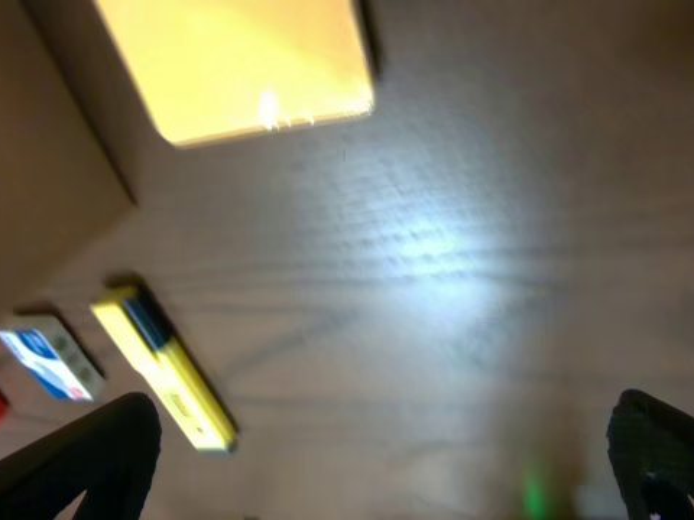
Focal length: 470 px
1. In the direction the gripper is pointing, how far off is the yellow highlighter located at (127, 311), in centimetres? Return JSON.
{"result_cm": 11.2}
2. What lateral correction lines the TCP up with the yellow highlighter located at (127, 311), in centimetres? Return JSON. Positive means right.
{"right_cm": -11.6}
